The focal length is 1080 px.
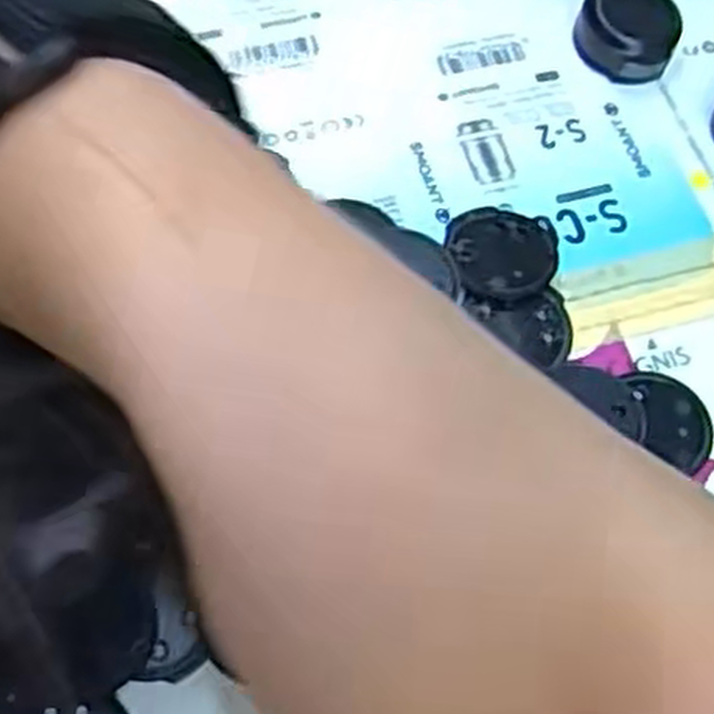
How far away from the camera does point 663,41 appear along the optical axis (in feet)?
1.03

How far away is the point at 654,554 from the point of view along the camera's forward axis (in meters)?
0.11

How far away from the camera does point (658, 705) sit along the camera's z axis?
10.5 cm

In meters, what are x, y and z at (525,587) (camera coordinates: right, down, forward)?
(0.016, 0.022, 0.102)

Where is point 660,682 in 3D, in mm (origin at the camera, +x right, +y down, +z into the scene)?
(29, 31, 105)

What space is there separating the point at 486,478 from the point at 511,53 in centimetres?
24.1

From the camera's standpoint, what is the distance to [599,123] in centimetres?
30.9

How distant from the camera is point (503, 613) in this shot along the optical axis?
0.10 m

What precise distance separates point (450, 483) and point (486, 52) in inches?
9.51

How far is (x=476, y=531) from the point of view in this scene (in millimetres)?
102

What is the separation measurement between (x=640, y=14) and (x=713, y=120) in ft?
0.13

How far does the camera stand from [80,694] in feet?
0.76

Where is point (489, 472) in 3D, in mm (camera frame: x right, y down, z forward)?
(13, 11, 104)

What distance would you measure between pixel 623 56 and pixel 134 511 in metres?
0.21

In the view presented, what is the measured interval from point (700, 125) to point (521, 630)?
238mm

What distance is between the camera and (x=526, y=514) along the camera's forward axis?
10.3cm

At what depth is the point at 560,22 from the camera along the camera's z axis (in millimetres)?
322

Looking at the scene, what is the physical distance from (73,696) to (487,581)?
15.8 cm
